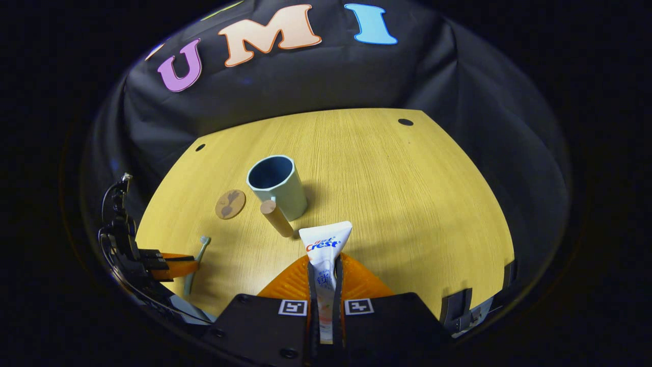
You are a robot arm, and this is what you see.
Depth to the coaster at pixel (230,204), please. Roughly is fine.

Approximately 30 cm

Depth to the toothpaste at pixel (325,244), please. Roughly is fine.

Approximately 13 cm

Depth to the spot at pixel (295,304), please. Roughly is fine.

Approximately 6 cm

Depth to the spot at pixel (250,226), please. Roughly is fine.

Approximately 27 cm

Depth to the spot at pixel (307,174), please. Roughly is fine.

Approximately 34 cm

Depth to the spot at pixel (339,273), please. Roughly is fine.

Approximately 11 cm

